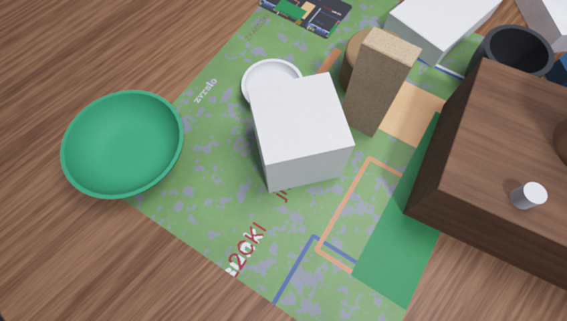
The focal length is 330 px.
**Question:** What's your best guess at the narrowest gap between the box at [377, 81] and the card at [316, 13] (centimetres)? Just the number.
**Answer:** 8

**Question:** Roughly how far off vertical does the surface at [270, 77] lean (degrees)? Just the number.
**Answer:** 90

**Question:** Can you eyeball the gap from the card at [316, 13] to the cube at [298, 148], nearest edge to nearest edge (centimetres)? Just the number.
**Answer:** 9

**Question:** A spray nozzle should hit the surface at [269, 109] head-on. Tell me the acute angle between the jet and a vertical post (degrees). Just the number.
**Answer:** 0

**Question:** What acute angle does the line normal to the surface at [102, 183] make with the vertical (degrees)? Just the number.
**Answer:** 44

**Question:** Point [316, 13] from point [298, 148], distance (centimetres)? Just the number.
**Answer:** 19

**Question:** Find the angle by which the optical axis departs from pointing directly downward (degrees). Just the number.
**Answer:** 23

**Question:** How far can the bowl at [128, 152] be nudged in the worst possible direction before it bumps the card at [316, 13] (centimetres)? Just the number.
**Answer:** 15

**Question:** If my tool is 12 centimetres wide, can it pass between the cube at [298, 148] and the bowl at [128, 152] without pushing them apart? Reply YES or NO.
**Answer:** NO.

